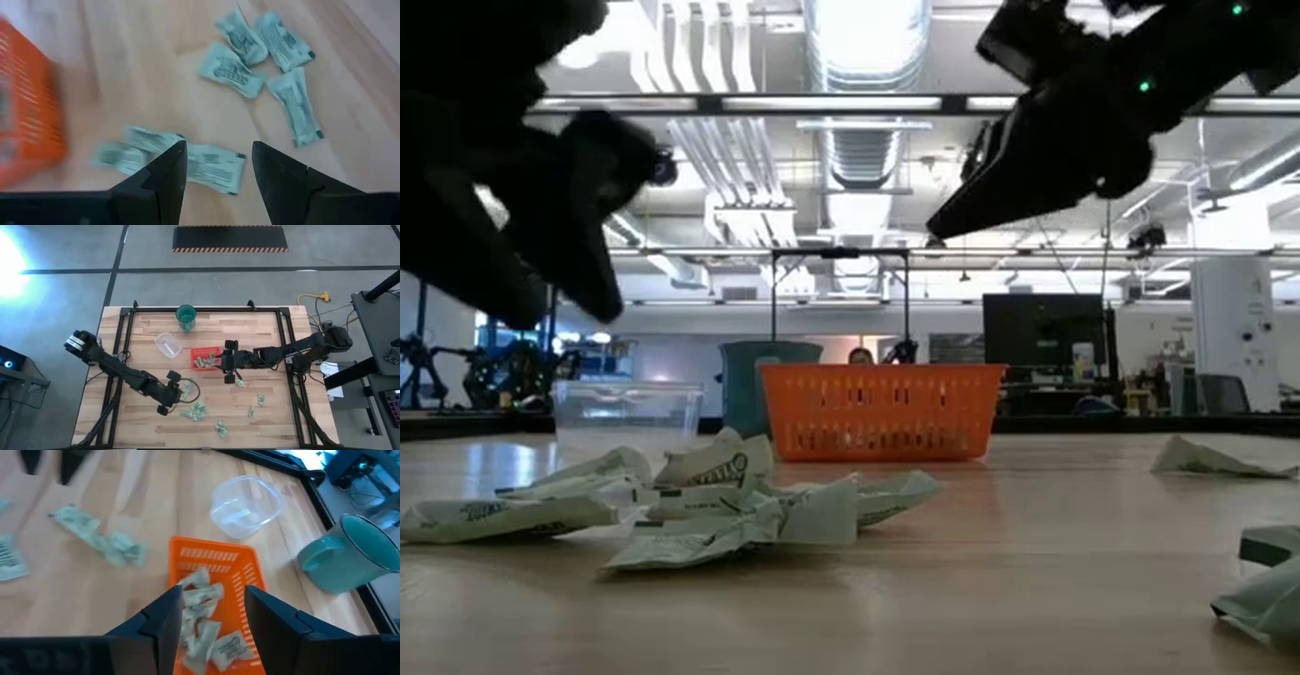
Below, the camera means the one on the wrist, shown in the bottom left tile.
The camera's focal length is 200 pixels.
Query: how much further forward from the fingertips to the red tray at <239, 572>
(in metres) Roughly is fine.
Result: 0.16 m
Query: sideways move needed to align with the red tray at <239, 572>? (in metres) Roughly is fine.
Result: right: 0.05 m
